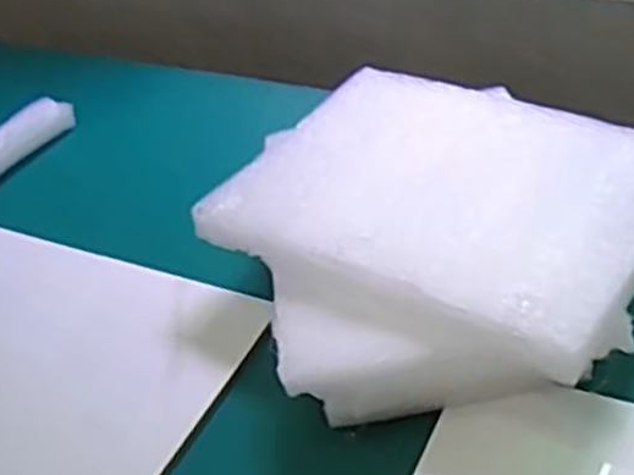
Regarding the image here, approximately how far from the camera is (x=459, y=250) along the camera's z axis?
50.8 centimetres

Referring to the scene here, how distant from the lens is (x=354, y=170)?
0.577 metres

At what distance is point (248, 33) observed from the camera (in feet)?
3.480

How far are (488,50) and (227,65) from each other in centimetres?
34.4

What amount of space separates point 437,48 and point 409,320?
513 mm

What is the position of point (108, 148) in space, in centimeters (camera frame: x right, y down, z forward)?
(-25.1, -10.7, 113.0)

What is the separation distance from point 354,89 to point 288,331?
22.4 cm

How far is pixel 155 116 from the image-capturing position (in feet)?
3.756

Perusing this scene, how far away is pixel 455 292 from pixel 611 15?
454mm

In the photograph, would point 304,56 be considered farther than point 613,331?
Yes

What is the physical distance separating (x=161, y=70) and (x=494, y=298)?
0.751 m

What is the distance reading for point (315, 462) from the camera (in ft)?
1.710

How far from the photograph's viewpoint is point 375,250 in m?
0.512

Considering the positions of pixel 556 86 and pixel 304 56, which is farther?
pixel 304 56

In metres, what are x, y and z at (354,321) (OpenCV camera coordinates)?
(0.020, 0.043, 0.490)

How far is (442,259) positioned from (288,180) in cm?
12.2

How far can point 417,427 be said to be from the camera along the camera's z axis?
20.53 inches

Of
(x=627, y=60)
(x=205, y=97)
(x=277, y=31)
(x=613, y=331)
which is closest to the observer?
(x=613, y=331)

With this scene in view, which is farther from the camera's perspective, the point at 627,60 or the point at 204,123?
the point at 204,123

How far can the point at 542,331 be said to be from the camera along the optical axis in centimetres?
45.7

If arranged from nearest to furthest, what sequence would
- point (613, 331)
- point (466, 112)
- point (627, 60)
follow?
point (613, 331) < point (466, 112) < point (627, 60)

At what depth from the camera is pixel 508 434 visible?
507mm

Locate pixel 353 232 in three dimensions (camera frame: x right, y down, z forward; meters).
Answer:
(0.020, -0.003, 0.526)
